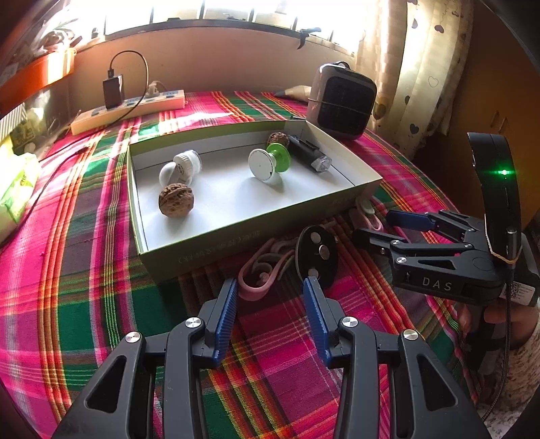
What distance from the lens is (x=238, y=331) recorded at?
0.116m

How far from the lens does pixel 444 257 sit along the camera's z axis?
99 millimetres

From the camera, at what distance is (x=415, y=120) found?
65.0cm

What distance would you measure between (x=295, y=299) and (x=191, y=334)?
0.083 m

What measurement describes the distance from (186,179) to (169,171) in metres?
0.020

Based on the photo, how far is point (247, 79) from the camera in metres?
0.489

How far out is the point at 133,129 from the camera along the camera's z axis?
259 mm

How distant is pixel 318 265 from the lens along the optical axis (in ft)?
0.467

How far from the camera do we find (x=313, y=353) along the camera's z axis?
0.114 metres

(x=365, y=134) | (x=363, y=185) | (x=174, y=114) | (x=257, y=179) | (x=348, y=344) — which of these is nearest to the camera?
(x=348, y=344)

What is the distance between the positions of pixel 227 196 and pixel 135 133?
0.217 meters

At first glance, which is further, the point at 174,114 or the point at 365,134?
the point at 365,134

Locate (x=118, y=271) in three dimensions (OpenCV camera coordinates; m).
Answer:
(-0.111, 0.031, 0.121)

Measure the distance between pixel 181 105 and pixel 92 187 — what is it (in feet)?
0.830

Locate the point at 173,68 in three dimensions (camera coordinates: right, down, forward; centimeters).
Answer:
(-25.7, -42.8, 38.5)

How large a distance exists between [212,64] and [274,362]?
63.7 centimetres

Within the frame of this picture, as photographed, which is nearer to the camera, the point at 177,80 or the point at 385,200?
the point at 385,200

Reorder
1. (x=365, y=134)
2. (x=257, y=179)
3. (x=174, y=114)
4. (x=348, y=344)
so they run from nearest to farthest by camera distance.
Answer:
(x=348, y=344), (x=257, y=179), (x=174, y=114), (x=365, y=134)

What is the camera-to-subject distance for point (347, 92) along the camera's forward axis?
0.883 feet

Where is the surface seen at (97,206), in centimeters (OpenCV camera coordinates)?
(-16.9, -2.2, 15.2)

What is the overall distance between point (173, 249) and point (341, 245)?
0.137 m

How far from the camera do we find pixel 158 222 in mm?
153

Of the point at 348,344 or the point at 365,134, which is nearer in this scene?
the point at 348,344
